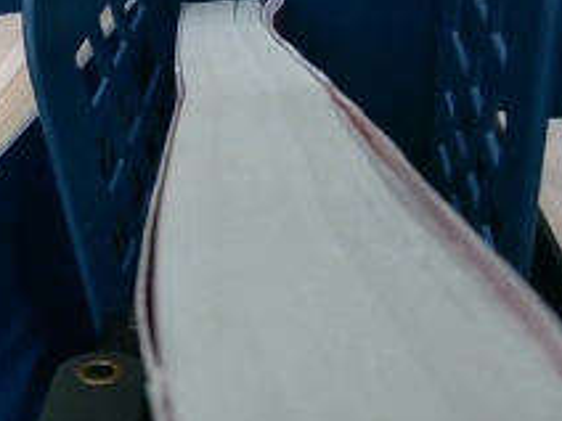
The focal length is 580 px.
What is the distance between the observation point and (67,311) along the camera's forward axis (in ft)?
0.477

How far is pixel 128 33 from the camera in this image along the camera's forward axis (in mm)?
145

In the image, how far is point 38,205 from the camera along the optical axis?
0.407 ft

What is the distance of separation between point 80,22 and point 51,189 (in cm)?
3.8

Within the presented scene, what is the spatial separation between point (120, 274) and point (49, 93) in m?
0.046

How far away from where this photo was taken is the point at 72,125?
0.363ft

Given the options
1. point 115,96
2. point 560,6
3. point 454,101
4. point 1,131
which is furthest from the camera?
point 454,101

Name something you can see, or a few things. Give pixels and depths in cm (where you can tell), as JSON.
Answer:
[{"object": "perforated blue divider", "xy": [94, 86], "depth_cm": 12.8}, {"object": "thick book", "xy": [345, 311]}]

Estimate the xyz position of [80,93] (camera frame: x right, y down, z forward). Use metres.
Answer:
(-0.041, -0.024, 0.115)

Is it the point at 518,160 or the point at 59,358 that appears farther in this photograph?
the point at 59,358

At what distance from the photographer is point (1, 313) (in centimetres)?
11.8

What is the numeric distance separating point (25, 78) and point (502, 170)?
0.342 feet

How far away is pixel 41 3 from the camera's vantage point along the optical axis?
0.101 metres

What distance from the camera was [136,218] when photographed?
141 mm

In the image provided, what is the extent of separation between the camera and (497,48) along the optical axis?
0.118 meters

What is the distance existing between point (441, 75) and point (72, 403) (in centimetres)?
14.7

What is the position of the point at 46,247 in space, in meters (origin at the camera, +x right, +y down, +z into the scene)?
(-0.056, 0.009, 0.131)

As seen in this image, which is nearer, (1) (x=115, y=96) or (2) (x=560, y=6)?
(2) (x=560, y=6)
